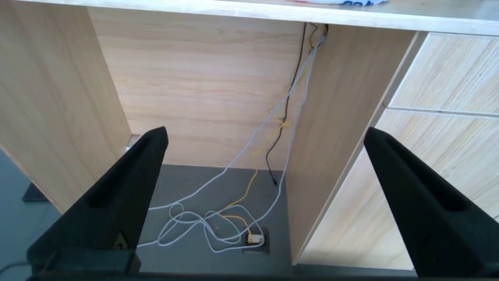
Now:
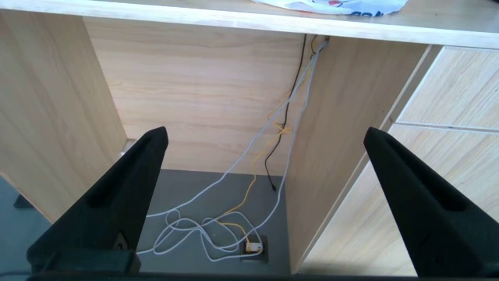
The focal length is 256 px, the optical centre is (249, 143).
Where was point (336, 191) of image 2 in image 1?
[334, 178]
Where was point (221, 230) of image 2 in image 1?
[223, 223]
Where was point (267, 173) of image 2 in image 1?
[268, 168]
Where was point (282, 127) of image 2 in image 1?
[283, 121]
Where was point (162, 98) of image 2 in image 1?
[165, 94]
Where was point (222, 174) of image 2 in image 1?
[223, 169]
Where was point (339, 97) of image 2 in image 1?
[336, 88]
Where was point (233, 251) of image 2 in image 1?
[235, 243]
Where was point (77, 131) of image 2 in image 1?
[84, 124]
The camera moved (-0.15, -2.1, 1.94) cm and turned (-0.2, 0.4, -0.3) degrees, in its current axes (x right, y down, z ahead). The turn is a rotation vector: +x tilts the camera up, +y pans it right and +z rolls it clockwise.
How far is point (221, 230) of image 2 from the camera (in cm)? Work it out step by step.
Match in image 1: (223, 223)
Lens distortion: small
Without the rotation = (223, 223) rotated by (0.2, -0.4, 0.3) degrees = (221, 222)
Parallax in y = 222 − 230 = -8 px, too small to triangulate
Depth by eye ≈ 80.0 cm
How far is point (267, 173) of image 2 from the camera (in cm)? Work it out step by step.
Match in image 1: (268, 168)
Lens distortion: small
Without the rotation = (268, 168) rotated by (0.2, -0.4, 0.3) degrees = (266, 167)
Parallax in y = 167 − 173 = -6 px, too small to triangulate
Depth by eye ≈ 91.6 cm
